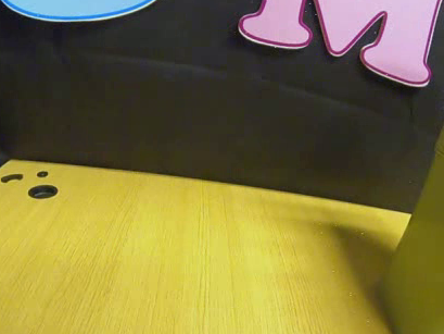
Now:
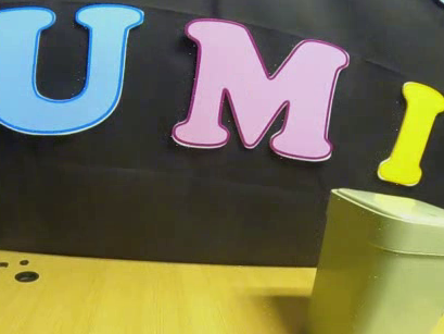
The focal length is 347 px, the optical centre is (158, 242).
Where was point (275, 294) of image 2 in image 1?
[351, 234]
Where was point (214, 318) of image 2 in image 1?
[272, 258]
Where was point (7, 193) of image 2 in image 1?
[24, 93]
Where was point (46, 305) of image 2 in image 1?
[64, 228]
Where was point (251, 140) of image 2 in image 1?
[338, 47]
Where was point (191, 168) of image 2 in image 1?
[260, 69]
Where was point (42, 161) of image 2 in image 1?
[69, 53]
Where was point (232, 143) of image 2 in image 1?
[315, 46]
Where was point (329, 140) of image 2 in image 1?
[428, 66]
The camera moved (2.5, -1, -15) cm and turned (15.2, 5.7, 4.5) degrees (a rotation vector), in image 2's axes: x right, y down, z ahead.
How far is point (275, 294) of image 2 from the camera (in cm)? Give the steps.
In image 1: (351, 234)
Lens distortion: too large to triangulate
Depth ≈ 74.8 cm
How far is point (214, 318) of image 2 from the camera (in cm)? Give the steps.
In image 1: (272, 258)
Lens distortion: too large to triangulate
Depth ≈ 64.2 cm
